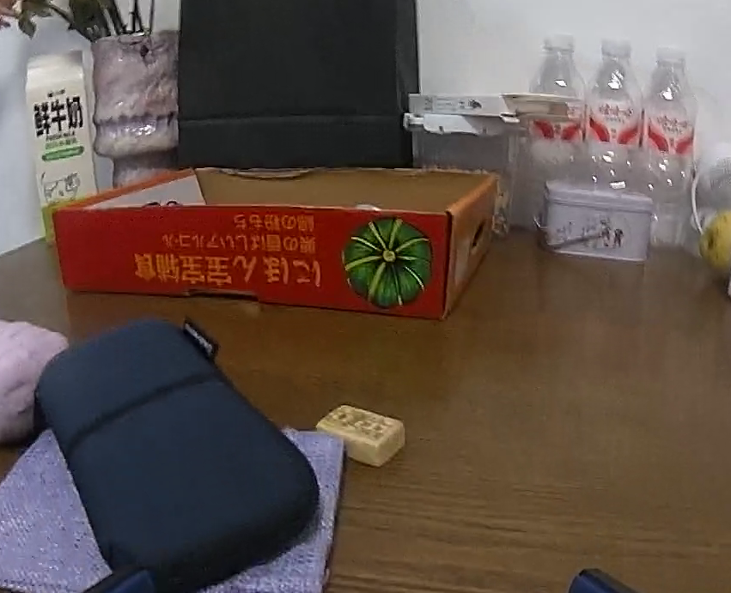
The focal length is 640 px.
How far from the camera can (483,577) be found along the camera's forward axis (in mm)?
185

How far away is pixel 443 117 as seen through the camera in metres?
0.603

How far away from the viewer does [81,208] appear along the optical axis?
20.00 inches

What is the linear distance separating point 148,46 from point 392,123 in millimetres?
292

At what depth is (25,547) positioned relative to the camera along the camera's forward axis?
0.187 m

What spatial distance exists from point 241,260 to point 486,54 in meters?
0.415

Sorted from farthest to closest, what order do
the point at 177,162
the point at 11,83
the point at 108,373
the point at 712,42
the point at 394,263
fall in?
the point at 11,83
the point at 177,162
the point at 712,42
the point at 394,263
the point at 108,373

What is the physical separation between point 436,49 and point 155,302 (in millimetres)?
441

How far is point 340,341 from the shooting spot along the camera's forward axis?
0.374 m

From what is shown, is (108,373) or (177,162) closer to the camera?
(108,373)

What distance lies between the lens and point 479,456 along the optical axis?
0.836 feet

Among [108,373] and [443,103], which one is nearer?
[108,373]

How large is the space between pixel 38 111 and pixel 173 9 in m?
0.227

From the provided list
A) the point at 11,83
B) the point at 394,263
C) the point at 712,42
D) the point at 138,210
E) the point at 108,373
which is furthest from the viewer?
the point at 11,83

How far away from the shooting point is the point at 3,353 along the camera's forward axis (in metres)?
0.251

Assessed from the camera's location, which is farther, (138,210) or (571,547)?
(138,210)

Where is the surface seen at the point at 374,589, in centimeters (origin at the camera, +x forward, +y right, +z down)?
(18.1, 0.3, 8.9)

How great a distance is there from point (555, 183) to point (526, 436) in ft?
1.350

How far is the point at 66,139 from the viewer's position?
0.677m

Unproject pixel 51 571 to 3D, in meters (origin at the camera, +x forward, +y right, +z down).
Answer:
(0.176, -0.104, 0.086)

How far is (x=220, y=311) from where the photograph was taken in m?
0.429

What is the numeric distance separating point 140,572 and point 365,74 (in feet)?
1.867

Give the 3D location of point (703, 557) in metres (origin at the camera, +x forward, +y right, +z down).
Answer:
(0.187, 0.120, 0.086)
